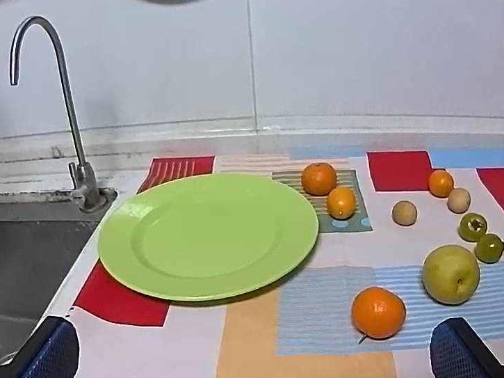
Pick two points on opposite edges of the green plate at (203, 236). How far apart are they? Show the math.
Physical size ≈ 21.5 cm
Edge pixels: (99, 249), (318, 225)
Size in the image = √((318 - 99)² + (249 - 225)²) = 220 px
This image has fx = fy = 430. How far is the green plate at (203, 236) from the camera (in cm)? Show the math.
Distance = focal length · physical size / size in the image = 430 · 21.5 / 220 = 42.0 cm
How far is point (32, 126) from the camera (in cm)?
59.9
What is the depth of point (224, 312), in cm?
34.1
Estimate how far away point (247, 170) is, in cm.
55.4
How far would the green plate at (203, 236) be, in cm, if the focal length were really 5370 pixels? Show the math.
Distance = focal length · physical size / size in the image = 5370 · 21.5 / 220 = 524.8 cm
